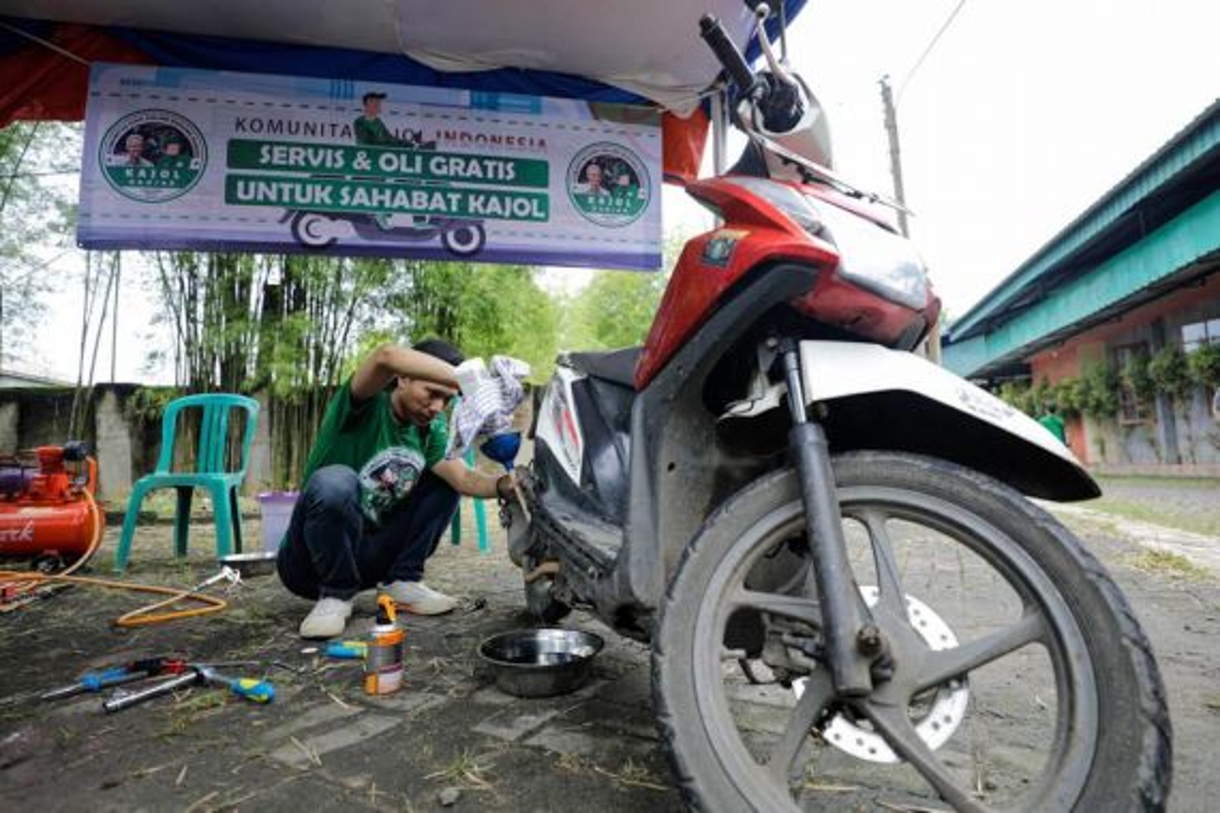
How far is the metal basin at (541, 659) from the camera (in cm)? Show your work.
Opposite edges: (478, 647), (604, 647)
Actual size ≈ 36.2 cm
Apparent size = 604 - 478 = 126 px
Focal length ≈ 670 px
Distance = focal length · actual size / apparent size = 670 · 36.2 / 126 = 192.5 cm
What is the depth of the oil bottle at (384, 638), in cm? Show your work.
Opposite edges: (388, 594), (382, 695)
Actual size ≈ 27.2 cm
Apparent size = √((388 - 382)² + (695 - 594)²) = 101 px
Distance = focal length · actual size / apparent size = 670 · 27.2 / 101 = 180.4 cm
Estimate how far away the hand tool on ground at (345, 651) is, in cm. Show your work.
Opposite edges: (322, 650), (367, 650)
Actual size ≈ 14.1 cm
Apparent size = 367 - 322 = 45 px
Distance = focal length · actual size / apparent size = 670 · 14.1 / 45 = 209.9 cm
